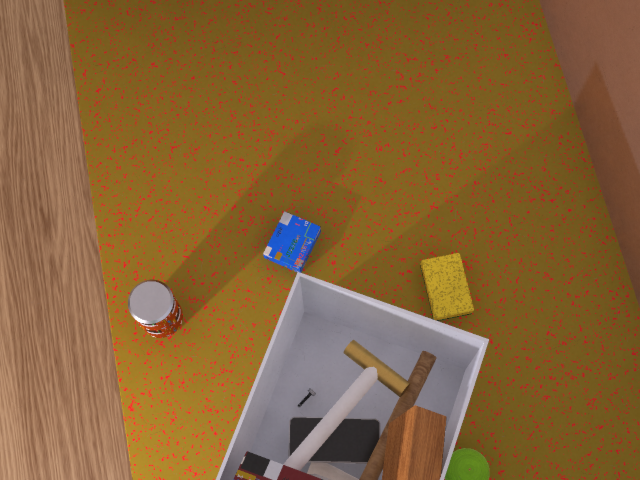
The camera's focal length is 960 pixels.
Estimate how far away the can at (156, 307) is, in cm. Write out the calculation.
Actual size ≈ 7.1 cm
Opposite edges: (137, 321), (174, 296)
Size in pixels = √((174 - 137)² + (321 - 296)²) = 45 px
Depth = focal length × actual size / size in pixels = 960 × 7.1 / 45 = 151.5 cm
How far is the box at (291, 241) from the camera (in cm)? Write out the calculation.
Actual size ≈ 8.9 cm
Opposite edges: (281, 264), (303, 219)
Size in pixels = √((303 - 281)² + (264 - 219)²) = 50 px
Depth = focal length × actual size / size in pixels = 960 × 8.9 / 50 = 170.9 cm
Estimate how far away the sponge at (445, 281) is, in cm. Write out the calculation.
Actual size ≈ 10.7 cm
Opposite edges: (439, 256), (454, 317)
Size in pixels = √((454 - 439)² + (317 - 256)²) = 63 px
Depth = focal length × actual size / size in pixels = 960 × 10.7 / 63 = 163.0 cm
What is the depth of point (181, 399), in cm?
160.9
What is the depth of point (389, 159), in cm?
174.2
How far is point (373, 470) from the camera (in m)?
1.435
